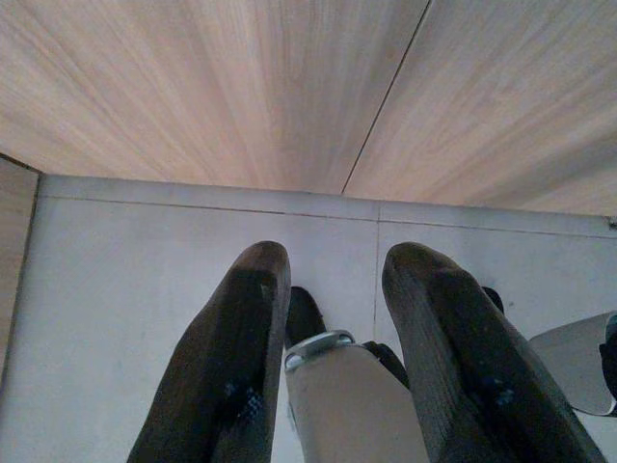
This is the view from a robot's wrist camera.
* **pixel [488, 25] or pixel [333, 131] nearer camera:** pixel [488, 25]
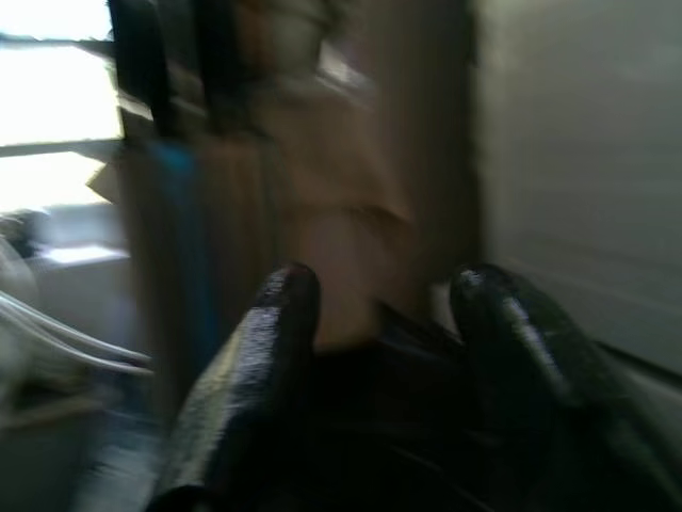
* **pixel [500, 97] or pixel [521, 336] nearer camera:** pixel [521, 336]
